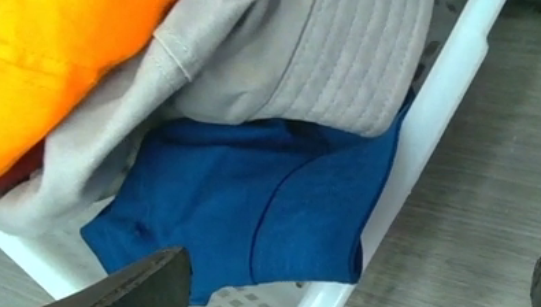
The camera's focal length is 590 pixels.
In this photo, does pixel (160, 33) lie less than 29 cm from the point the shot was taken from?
Yes
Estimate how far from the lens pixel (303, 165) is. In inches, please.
10.0 in
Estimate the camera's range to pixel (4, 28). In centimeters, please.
21.5 cm
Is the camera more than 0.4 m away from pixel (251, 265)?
No
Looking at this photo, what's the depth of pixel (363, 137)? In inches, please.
10.6 in
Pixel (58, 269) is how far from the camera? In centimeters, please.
31.9 cm
